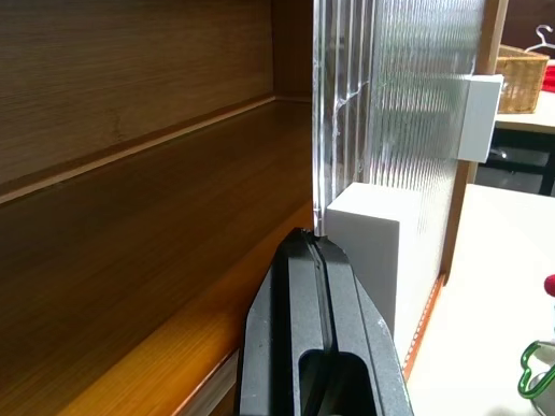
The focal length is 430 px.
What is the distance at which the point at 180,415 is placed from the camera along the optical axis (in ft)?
0.29

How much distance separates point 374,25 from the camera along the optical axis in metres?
0.11

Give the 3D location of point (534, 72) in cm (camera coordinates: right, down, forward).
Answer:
(65.4, -34.7, 107.3)

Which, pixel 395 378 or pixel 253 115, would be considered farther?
pixel 253 115

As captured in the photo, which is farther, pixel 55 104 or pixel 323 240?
pixel 55 104

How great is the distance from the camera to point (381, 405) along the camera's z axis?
2.51 inches

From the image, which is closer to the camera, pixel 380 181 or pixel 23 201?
pixel 380 181

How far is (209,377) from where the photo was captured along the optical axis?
0.312ft

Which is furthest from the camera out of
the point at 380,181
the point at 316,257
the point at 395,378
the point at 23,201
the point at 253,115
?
the point at 253,115

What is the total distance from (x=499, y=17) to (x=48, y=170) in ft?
0.94

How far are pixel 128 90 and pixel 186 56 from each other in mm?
64

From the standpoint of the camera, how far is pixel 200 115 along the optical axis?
14.34 inches

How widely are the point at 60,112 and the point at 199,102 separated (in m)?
0.13

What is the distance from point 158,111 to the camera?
32.4 centimetres

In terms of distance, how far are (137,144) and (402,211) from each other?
239 millimetres

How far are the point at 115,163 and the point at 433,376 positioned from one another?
276 millimetres

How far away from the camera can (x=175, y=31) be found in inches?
12.66

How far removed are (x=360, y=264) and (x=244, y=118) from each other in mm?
282

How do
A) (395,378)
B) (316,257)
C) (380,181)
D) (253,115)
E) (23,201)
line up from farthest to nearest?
1. (253,115)
2. (23,201)
3. (380,181)
4. (316,257)
5. (395,378)

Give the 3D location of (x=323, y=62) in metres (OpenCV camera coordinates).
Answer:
(0.010, -0.031, 0.091)

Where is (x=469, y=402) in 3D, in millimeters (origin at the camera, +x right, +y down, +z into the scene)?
(133, 135, 290)

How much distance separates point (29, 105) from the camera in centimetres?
24.2

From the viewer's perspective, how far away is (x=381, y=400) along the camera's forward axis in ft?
0.21
